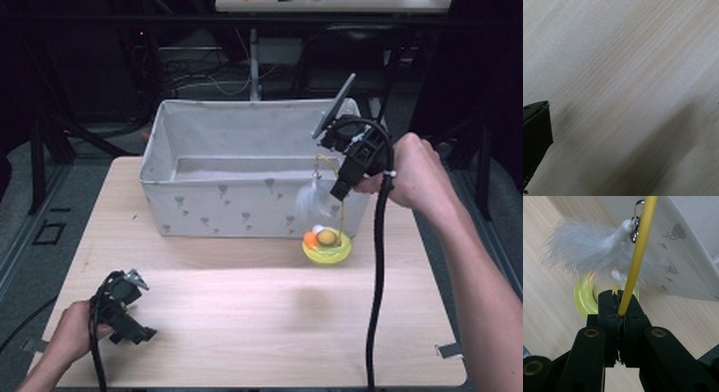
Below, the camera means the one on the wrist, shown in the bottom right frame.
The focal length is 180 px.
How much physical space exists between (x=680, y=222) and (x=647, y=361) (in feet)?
0.541

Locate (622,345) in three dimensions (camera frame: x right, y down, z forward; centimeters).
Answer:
(0.0, 2.5, 8.7)

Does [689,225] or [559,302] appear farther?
[559,302]

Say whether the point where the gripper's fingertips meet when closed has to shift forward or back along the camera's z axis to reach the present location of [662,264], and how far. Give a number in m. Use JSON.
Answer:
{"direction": "forward", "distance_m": 0.182}

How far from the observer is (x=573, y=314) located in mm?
375

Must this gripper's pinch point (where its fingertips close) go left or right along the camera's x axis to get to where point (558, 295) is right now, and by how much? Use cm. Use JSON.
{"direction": "left", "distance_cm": 12.9}

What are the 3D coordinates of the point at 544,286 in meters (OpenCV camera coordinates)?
(-0.163, -0.017, 0.363)

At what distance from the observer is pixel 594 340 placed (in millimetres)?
69

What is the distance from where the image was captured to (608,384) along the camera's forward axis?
39.8cm

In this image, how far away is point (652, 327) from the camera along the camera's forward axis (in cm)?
8.0

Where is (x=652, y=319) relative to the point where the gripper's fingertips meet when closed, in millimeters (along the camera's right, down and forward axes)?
(72, 50, 287)

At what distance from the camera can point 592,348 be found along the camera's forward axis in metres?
0.064

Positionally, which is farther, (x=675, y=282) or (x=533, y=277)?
(x=533, y=277)

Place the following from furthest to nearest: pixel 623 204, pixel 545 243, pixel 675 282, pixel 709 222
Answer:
pixel 709 222 → pixel 545 243 → pixel 675 282 → pixel 623 204

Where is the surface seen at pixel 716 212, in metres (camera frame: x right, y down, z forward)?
(0.200, -0.171, 0.397)

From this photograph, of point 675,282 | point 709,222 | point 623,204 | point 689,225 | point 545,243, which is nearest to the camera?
point 689,225

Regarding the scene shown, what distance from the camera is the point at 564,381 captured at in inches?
1.90

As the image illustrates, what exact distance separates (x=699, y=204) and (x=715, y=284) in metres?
0.256

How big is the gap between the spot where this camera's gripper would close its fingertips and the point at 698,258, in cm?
13.8

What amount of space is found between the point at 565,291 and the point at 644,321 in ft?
1.035

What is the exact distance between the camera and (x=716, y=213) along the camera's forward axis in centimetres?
39.8

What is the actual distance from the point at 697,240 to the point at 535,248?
308mm

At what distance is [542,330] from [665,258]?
0.286m

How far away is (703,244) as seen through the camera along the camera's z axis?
15.75 inches

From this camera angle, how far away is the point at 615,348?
0.087 metres

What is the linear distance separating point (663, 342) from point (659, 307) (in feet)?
1.106

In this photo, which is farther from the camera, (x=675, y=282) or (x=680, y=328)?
(x=680, y=328)
